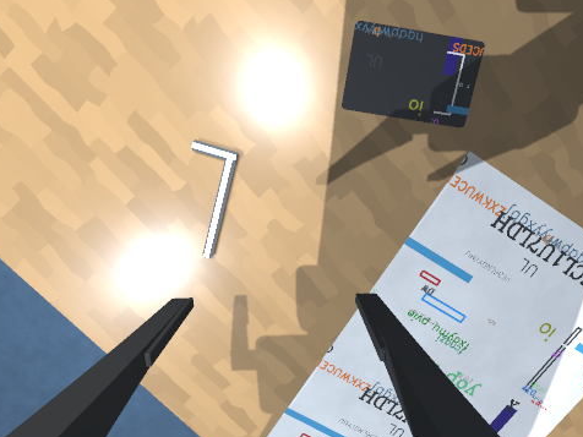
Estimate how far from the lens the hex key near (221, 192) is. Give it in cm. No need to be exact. 19 centimeters
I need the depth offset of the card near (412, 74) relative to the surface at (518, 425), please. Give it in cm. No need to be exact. -5 centimeters
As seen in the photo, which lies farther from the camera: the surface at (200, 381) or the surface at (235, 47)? the surface at (200, 381)
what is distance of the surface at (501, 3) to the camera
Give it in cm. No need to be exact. 17 centimeters
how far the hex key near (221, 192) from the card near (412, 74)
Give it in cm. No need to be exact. 15 centimeters
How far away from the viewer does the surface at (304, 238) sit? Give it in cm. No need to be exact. 20 centimeters
